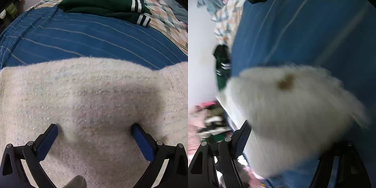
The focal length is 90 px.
Please report the distance between the lens and the point at (207,86). In centimetres, please. -> 109.8 centimeters
Where along the depth axis is the point at (216,114), counting from the camera (centimetres)? -> 164.6 centimeters
Which is at less depth: the point at (200,93) or the point at (208,97)? -> the point at (200,93)
Is the point at (204,95) out past 300 centimeters from the camera? Write 1 for yes and 0 for no. -> 0
